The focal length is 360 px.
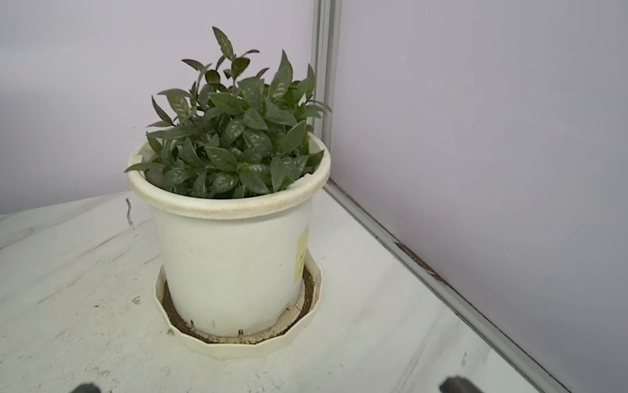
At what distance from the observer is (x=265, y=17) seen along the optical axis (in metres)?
0.53

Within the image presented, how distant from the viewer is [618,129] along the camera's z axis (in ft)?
0.98

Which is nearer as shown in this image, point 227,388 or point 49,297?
point 227,388

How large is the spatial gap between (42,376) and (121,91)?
346 mm

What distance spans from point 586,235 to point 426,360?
164 millimetres

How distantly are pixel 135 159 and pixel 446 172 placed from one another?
33.8cm

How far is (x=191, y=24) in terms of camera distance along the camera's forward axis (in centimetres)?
48.0

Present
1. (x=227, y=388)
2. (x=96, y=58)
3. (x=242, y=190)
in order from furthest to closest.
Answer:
(x=96, y=58)
(x=227, y=388)
(x=242, y=190)

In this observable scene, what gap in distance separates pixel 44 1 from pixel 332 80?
0.41 meters

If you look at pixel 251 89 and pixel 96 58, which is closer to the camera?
pixel 251 89

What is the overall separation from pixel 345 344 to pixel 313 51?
0.43 m

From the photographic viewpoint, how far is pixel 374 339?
334mm

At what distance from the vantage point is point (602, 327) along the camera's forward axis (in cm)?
33.5

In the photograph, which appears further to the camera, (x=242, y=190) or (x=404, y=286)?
(x=404, y=286)

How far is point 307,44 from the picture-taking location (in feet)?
1.90

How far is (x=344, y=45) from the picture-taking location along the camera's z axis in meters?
0.56

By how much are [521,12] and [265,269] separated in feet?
0.99

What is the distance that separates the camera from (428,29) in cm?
42.3

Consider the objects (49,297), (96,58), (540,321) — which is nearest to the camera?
(49,297)

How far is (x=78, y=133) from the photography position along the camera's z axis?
464 millimetres

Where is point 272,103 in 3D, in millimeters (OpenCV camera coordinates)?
(-32, -63, 258)

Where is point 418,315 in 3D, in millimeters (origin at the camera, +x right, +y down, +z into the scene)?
(97, 107, 364)

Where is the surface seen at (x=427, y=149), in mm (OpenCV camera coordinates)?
(134, -54, 459)
